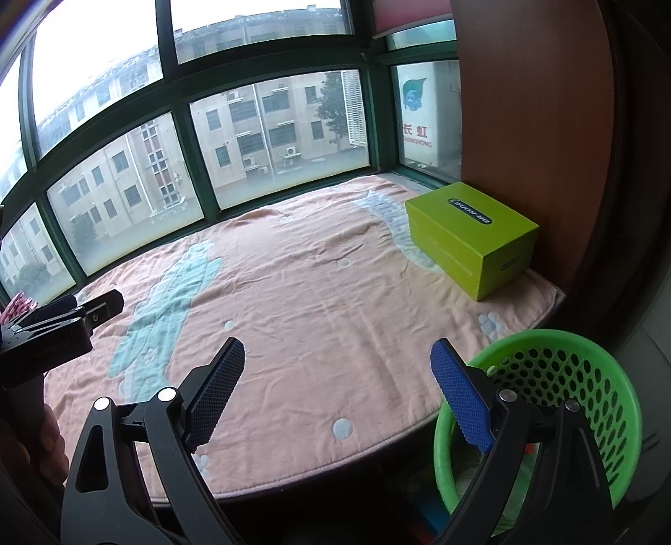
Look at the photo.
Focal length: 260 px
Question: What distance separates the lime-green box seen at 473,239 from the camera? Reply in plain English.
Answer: From where the picture was taken, the lime-green box seen at 473,239 is about 0.327 meters away.

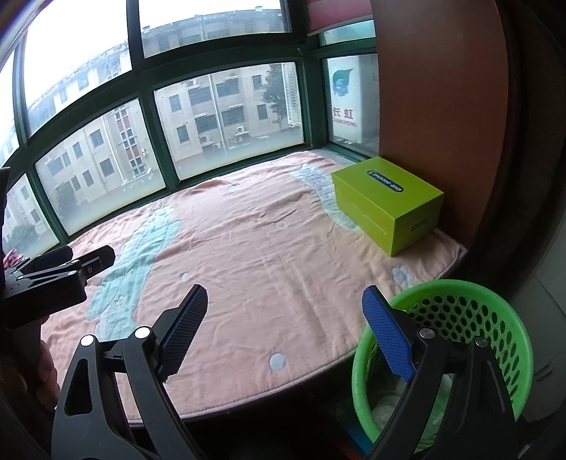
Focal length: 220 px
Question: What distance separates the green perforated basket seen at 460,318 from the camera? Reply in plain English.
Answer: From where the picture was taken, the green perforated basket seen at 460,318 is about 0.250 meters away.

